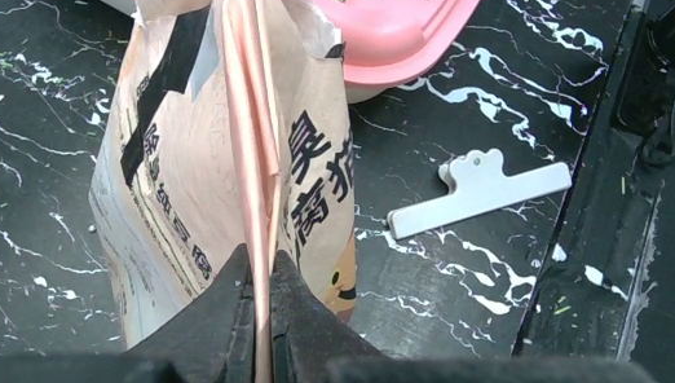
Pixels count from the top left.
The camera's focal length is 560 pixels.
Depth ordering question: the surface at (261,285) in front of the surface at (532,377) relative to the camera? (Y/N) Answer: N
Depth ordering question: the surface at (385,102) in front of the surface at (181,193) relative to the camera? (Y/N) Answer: N
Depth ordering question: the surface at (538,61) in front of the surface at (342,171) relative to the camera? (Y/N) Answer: N
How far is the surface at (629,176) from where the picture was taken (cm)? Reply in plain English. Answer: I'd say 47.2 cm.
